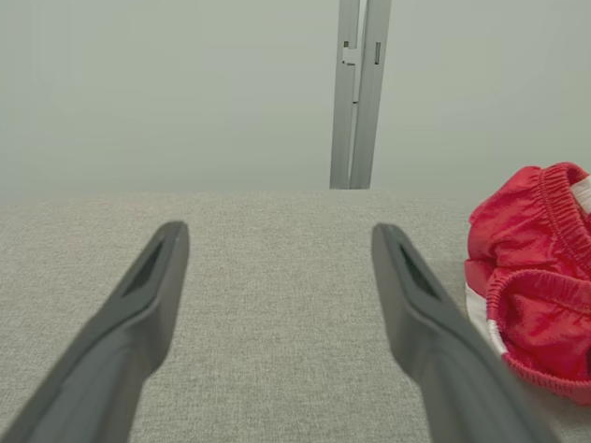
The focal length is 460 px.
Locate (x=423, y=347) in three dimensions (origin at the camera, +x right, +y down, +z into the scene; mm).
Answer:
(24, 24, 88)

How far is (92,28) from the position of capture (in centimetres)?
71.5

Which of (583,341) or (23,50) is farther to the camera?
(23,50)

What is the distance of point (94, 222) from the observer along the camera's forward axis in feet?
1.49

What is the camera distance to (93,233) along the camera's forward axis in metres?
0.43

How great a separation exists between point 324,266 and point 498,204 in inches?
5.59

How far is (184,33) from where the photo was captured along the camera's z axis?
28.81 inches

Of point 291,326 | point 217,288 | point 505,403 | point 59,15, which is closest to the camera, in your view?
point 505,403

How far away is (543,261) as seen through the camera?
0.921ft

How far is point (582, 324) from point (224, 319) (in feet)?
0.71

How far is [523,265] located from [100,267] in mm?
318

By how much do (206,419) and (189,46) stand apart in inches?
25.44

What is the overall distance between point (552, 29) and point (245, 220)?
0.66 m

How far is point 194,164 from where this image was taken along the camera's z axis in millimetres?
843

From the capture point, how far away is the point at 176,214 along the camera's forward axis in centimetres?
47.6

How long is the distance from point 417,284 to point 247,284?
0.27 m

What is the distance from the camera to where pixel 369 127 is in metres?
0.84

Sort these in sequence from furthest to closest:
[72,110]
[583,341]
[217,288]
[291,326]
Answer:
[72,110] > [217,288] > [291,326] > [583,341]

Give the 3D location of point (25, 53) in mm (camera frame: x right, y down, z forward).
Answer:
(-454, -284, 722)

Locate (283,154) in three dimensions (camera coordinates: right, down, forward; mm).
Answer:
(-23, -126, 848)

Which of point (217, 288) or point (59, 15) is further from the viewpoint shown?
point (59, 15)

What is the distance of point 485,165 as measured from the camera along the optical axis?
2.929ft

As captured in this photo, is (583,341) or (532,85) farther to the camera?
(532,85)
